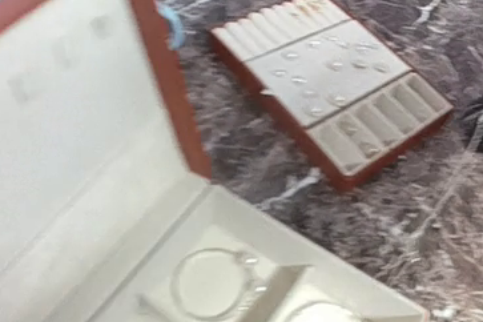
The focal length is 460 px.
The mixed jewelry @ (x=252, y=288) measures 6 centimeters across.
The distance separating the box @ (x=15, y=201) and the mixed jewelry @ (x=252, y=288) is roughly 18 centimeters.
